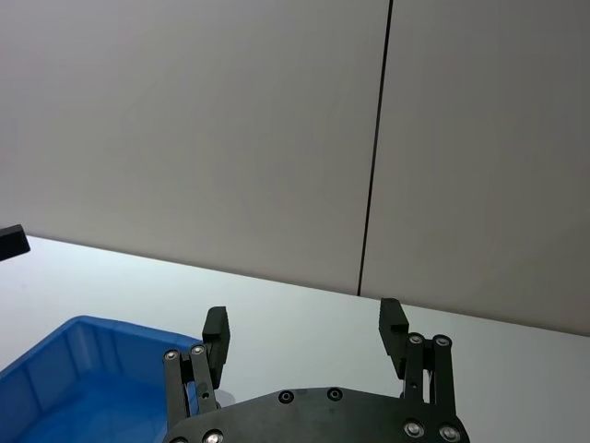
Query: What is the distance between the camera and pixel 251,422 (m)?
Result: That's 0.105m.
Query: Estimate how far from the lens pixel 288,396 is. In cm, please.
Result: The camera is 11.4cm from pixel 288,396.
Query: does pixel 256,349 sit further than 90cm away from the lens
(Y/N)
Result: N
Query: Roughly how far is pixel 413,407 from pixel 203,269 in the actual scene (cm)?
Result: I'd say 55.7cm.
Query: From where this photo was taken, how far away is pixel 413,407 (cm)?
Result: Estimated at 10.7cm.
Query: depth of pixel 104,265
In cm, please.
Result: 63.0cm.
